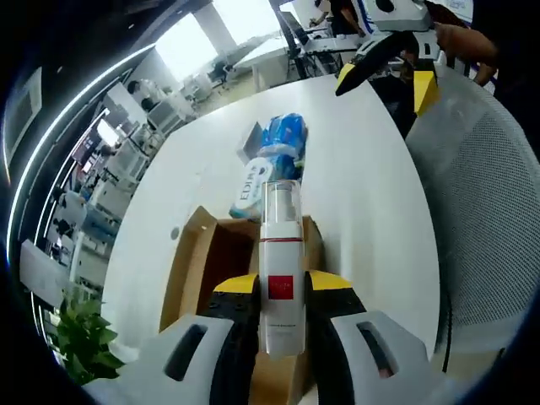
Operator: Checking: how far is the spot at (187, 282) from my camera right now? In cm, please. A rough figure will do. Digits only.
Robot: 32
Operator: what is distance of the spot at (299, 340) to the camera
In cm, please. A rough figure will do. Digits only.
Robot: 8
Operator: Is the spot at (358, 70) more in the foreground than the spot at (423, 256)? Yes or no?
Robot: Yes
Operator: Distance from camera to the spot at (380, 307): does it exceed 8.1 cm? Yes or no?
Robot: Yes
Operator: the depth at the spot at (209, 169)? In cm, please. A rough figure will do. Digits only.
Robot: 54
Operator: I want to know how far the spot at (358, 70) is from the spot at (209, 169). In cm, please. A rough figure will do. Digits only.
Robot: 49
